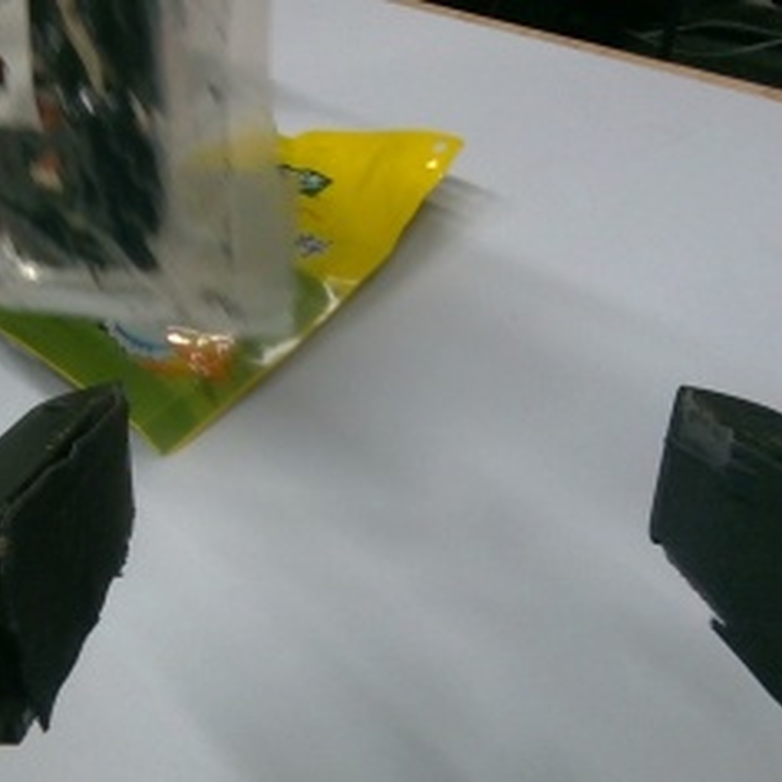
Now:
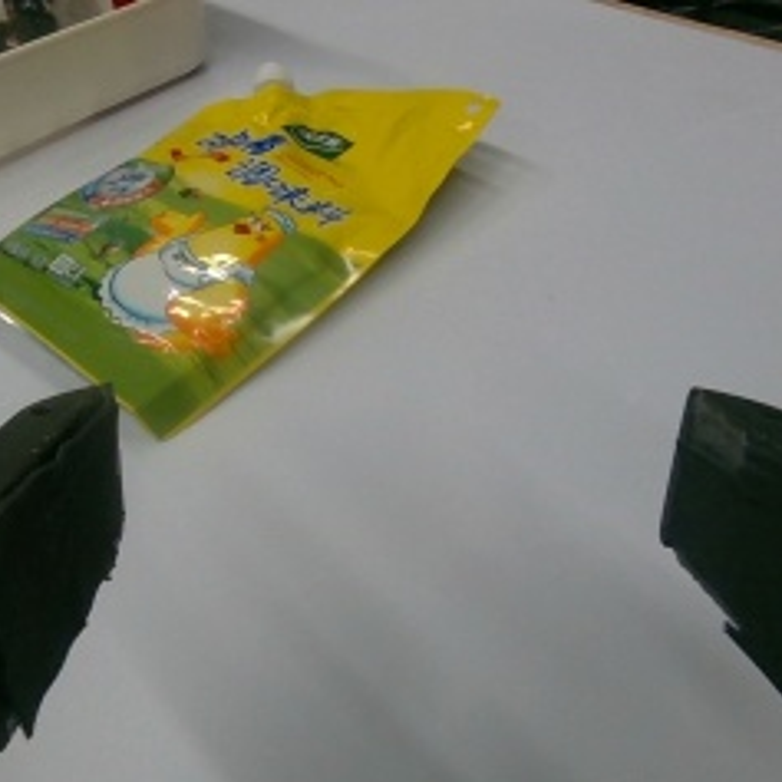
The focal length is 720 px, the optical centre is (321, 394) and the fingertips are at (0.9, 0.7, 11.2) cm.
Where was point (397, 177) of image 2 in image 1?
[372, 210]
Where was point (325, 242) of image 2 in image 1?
[308, 272]
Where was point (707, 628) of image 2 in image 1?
[690, 628]
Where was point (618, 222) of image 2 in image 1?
[575, 247]
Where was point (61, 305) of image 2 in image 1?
[69, 336]
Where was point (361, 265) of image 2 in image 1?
[341, 292]
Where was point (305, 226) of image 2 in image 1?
[289, 257]
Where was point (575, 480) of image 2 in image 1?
[550, 488]
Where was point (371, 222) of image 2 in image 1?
[350, 253]
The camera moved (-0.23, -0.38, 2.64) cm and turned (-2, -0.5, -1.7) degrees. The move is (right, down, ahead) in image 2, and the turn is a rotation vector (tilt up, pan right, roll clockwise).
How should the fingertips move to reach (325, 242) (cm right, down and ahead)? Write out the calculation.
Same point in image 1: (308, 272)
Lens distortion: small
Without the rotation = (308, 272) rotated by (2, 0.5, 1.7) degrees = (318, 246)
Shift in x = 318 - 325 = -7 px, too small to triangulate
Depth by eye ≈ 26.9 cm
Right of the camera = (x - centre x) * depth / focal length = (325 - 321) * 26.9 / 720 = 0.1 cm
Down from the camera = (y - centre y) * depth / focal length = (242 - 394) * 26.9 / 720 = -5.7 cm
From the fingertips = (right, down, depth) - fingertips = (0.1, -5.7, 26.9) - (0.9, 0.7, 11.2) = (-0.8, -6.4, 15.7) cm
Between the fingers? no
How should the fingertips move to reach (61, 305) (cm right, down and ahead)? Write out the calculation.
Same point in image 1: (69, 336)
Lens distortion: small, but there's too little parallax to triangulate reliably
Depth by eye ≈ 25.9 cm
Right of the camera = (x - centre x) * depth / focal length = (61 - 321) * 25.9 / 720 = -9.4 cm
Down from the camera = (y - centre y) * depth / focal length = (305 - 394) * 25.9 / 720 = -3.2 cm
From the fingertips = (right, down, depth) - fingertips = (-9.4, -3.2, 25.9) - (0.9, 0.7, 11.2) = (-10.3, -3.9, 14.7) cm
Between the fingers? no
